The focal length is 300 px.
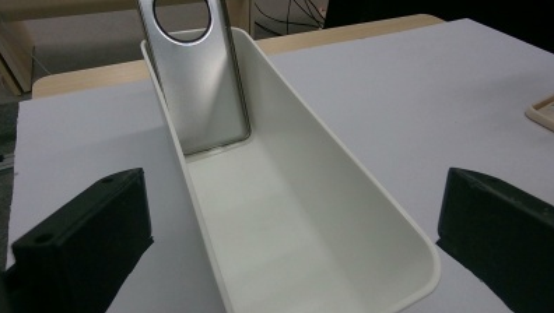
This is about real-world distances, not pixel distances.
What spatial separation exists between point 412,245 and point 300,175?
111mm

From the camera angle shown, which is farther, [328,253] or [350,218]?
[328,253]

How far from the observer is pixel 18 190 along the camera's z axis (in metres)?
0.26

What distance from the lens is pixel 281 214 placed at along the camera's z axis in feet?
0.85

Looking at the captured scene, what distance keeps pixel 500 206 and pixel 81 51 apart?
221.0 centimetres

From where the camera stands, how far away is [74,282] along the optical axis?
6.0 cm

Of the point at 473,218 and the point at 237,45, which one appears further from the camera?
the point at 237,45

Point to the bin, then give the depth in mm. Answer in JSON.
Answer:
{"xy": [309, 220], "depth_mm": 248}

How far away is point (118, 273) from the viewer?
7.4 cm

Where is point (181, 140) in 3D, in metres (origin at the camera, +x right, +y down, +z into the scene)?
(-0.093, -0.016, 0.292)

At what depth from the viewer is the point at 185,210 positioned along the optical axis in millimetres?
259

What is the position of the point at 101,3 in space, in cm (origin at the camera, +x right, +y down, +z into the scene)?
(-81.9, -71.5, 138.5)

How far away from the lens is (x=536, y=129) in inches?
15.01

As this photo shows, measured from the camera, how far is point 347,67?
0.46 metres

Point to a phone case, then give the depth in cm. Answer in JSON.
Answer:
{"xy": [197, 78], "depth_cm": 28.8}

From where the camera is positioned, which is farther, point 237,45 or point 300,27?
point 300,27

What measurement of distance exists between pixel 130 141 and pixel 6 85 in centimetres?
173.1

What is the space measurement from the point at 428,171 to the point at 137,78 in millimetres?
400

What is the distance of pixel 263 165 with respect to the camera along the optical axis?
29.6cm
